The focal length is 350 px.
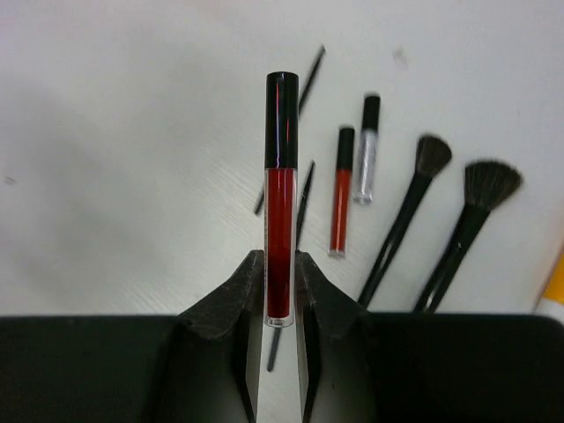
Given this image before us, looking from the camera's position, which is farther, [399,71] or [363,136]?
[399,71]

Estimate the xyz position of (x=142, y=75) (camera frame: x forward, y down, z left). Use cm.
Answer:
(31.2, -12.2, 12.3)

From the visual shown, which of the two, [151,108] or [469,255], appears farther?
[151,108]

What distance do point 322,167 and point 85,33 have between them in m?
0.262

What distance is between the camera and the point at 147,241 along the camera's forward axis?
0.895ft

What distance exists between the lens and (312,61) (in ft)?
0.997

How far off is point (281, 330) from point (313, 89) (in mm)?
197

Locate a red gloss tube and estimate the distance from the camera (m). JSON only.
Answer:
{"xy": [281, 229], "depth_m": 0.144}

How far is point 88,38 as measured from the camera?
326 millimetres

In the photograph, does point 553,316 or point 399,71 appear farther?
point 399,71

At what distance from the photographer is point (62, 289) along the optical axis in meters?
0.268

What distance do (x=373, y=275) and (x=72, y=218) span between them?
9.53 inches

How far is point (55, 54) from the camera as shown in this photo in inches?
12.76

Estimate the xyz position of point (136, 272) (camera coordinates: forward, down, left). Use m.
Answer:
(0.267, 0.048, 0.110)

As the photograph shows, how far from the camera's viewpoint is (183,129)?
0.969ft

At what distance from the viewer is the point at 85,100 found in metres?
0.309

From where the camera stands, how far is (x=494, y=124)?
10.97 inches

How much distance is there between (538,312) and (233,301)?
0.807 ft
